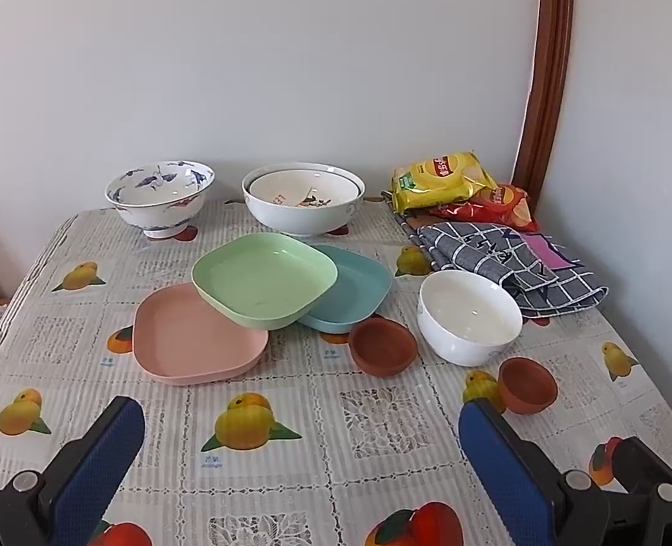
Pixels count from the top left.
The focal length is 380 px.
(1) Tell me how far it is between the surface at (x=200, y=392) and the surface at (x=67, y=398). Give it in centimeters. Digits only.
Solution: 14.8
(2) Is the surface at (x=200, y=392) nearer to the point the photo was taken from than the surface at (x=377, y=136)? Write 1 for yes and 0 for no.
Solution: 1
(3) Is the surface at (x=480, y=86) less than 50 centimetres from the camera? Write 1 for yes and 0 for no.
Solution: 0
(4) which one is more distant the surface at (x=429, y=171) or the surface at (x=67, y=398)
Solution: surface at (x=429, y=171)
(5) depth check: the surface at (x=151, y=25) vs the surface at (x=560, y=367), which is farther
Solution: surface at (x=151, y=25)
